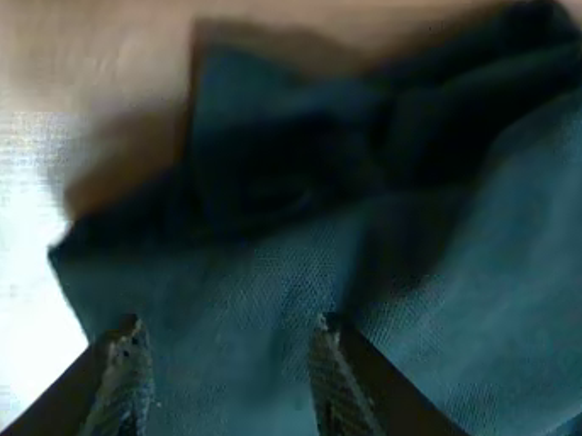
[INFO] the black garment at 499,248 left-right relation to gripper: right
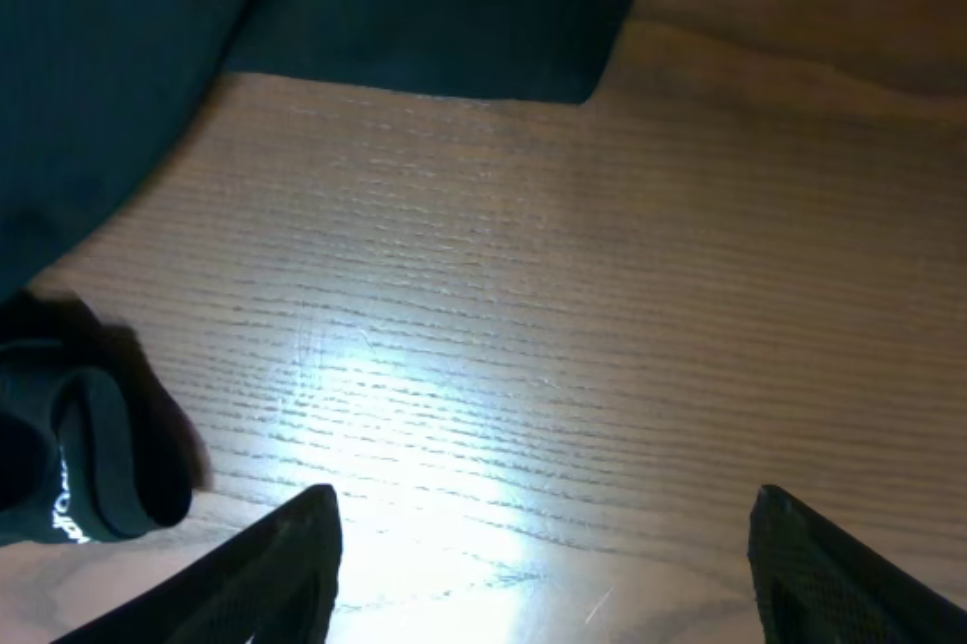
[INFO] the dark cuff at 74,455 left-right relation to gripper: left
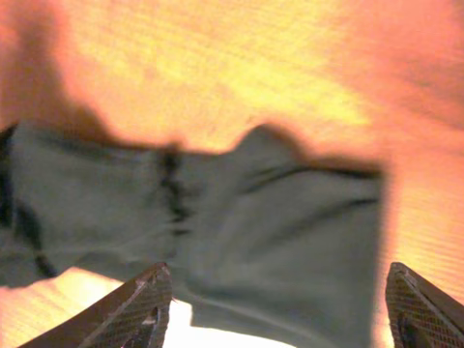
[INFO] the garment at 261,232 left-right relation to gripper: left
